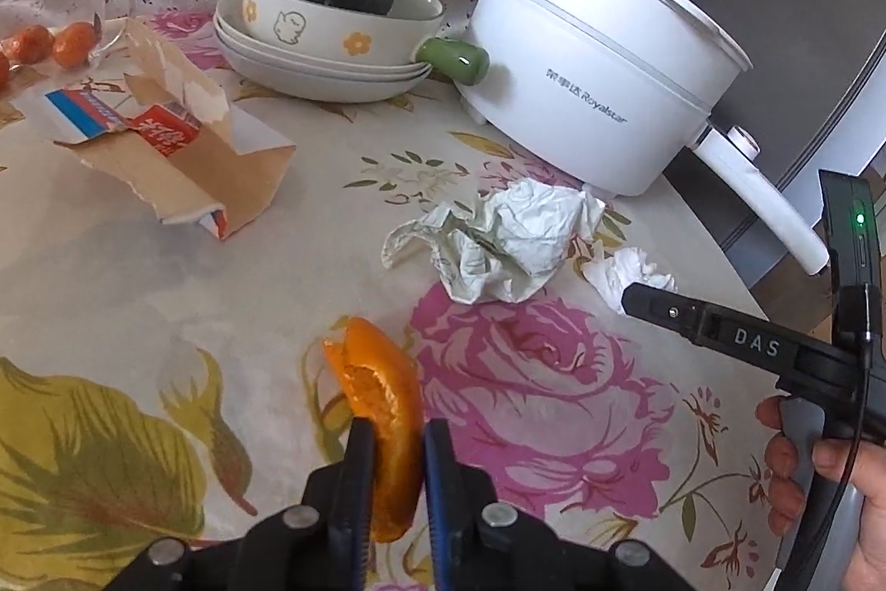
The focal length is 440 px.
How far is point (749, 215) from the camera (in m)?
0.427
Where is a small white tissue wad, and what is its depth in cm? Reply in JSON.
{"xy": [628, 274], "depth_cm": 22.5}
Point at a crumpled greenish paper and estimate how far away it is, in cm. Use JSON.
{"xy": [503, 245], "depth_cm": 18.3}
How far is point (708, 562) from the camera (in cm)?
16.2
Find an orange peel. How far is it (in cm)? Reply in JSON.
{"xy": [380, 398], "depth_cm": 12.0}
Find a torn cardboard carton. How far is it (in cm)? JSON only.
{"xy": [183, 152], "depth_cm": 21.0}
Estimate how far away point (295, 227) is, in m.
0.206
